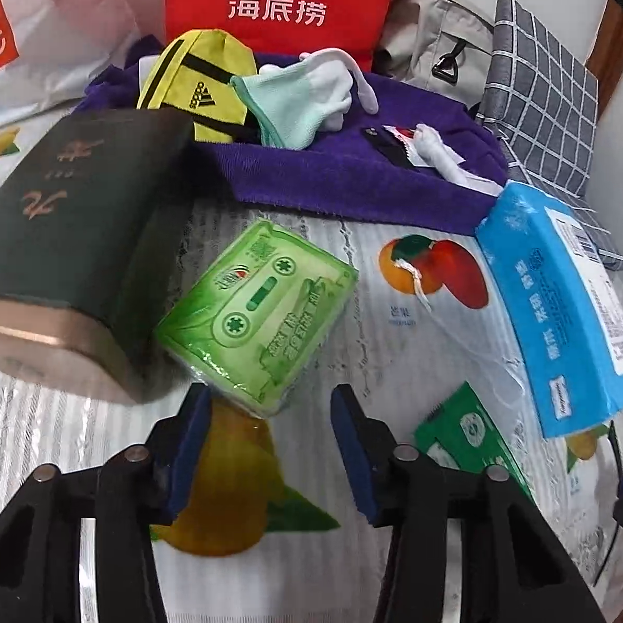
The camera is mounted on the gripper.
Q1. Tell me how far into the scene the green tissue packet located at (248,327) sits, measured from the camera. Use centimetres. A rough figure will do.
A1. 12 cm.

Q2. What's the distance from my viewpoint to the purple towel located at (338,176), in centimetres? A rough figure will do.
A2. 16 cm.

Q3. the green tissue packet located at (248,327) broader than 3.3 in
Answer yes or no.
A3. No.

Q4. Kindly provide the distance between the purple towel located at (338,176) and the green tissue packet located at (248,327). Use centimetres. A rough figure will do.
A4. 10 cm.

